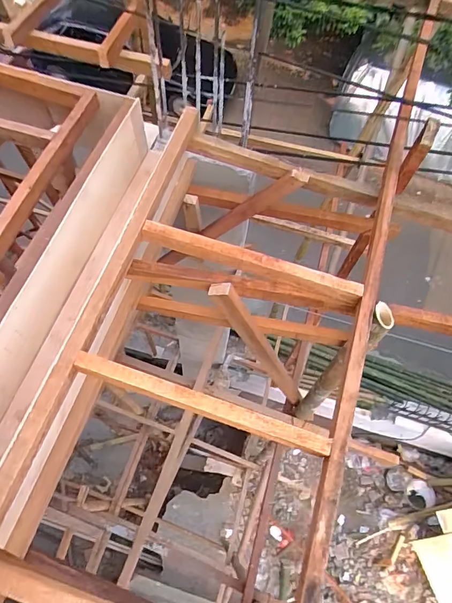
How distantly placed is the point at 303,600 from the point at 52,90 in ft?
5.381

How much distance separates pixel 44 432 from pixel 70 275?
629 millimetres

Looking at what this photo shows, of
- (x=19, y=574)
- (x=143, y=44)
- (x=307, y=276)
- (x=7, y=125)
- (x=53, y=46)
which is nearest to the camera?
(x=19, y=574)

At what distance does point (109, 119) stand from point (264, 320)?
920 mm

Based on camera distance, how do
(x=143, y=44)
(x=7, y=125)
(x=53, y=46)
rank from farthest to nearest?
1. (x=53, y=46)
2. (x=143, y=44)
3. (x=7, y=125)

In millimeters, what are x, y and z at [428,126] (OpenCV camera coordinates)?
(574, -498, 1141)

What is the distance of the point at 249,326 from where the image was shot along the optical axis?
1282 millimetres

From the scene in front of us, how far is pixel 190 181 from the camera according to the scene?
1.585m

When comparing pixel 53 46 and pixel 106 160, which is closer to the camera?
pixel 106 160

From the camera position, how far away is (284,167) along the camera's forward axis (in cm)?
138.3

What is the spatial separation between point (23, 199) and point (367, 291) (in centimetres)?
98.5

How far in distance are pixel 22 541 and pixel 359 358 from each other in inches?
37.59

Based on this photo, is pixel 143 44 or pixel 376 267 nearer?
pixel 376 267

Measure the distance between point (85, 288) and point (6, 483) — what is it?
24.31 inches

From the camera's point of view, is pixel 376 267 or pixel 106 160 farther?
pixel 106 160

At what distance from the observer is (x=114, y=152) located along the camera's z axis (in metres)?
1.364

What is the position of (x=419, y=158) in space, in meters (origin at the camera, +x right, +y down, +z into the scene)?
(0.575, -0.425, 1.194)

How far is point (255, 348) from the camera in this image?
4.569ft

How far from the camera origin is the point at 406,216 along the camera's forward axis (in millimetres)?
1396

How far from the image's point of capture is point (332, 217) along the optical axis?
1492mm

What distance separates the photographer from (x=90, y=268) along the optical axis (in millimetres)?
1284

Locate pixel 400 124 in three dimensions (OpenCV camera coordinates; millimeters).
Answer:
(620, -627, 1426)

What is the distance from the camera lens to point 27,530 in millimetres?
1010
